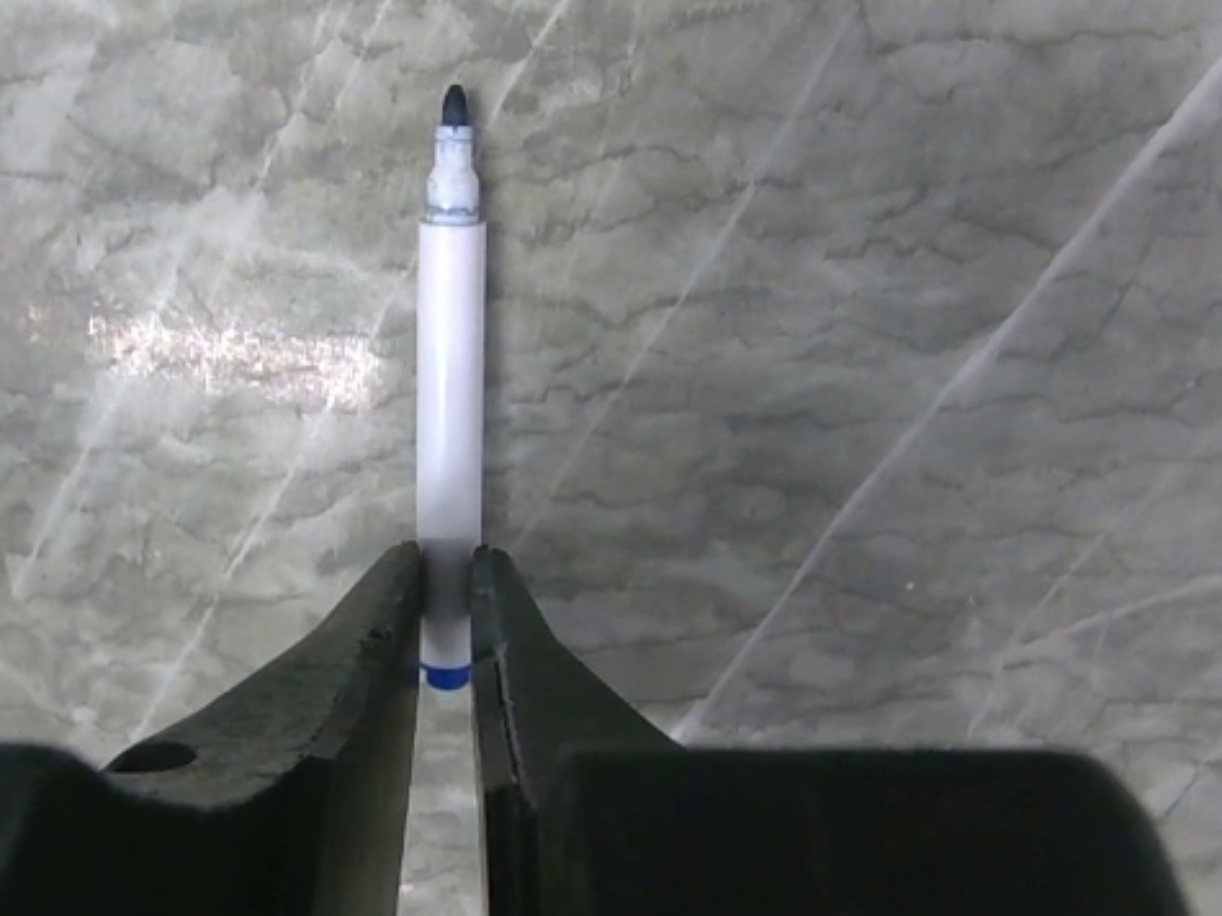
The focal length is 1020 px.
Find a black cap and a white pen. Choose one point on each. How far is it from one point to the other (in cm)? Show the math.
Black cap: at (456, 119), depth ≈ 13.1 cm
White pen: at (451, 225), depth ≈ 13.3 cm
Difference across the image ≈ 1.3 cm
Depth difference = 13.3 - 13.1 = 0.2 cm
Total distance = √(difference across the image² + depth difference²) = √(1.3² + 0.2²) = 1.3 cm
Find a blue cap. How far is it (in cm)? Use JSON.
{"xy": [446, 680], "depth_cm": 16.0}
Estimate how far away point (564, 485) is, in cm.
15.1
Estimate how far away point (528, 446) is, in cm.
15.0
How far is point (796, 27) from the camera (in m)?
0.13
